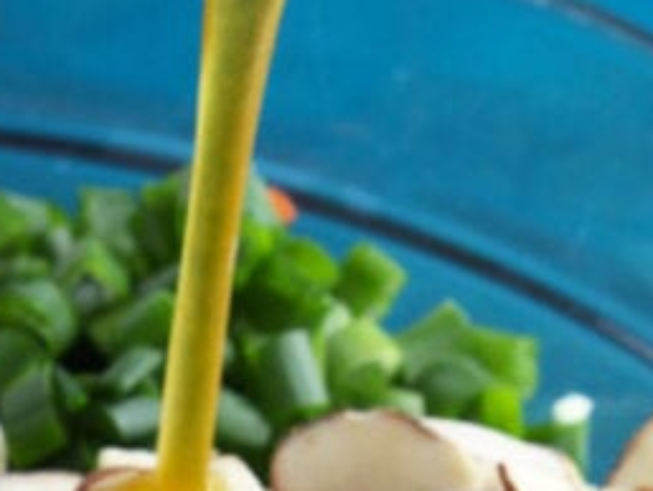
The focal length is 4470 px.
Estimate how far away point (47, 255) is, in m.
0.598
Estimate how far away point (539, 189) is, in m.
0.596
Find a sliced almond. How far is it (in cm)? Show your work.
Position in the image: (364, 464)
Endpoints: (270, 471), (476, 459)
Size in the image = sqrt((476 - 270)**2 + (471 - 459)**2) = 206 px
Physical size ~ 2.4 cm
Depth = focal length * physical size / size in the image = 4470 * 2.4 / 206 = 52.1 cm
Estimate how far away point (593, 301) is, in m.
0.595
